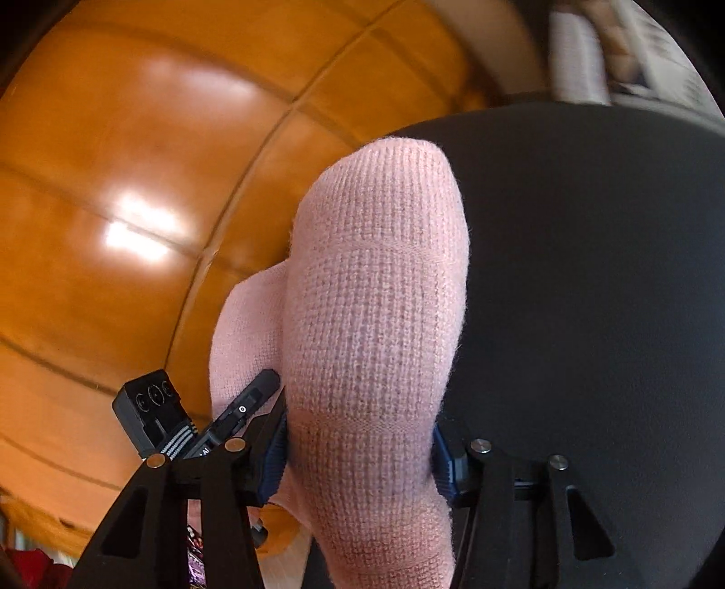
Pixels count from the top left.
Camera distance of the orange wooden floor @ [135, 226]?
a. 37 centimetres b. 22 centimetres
a
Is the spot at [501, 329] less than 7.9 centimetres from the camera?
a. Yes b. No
b
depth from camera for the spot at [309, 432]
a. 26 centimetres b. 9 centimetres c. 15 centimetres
b
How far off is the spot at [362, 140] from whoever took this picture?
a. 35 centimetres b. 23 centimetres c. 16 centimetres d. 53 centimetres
d
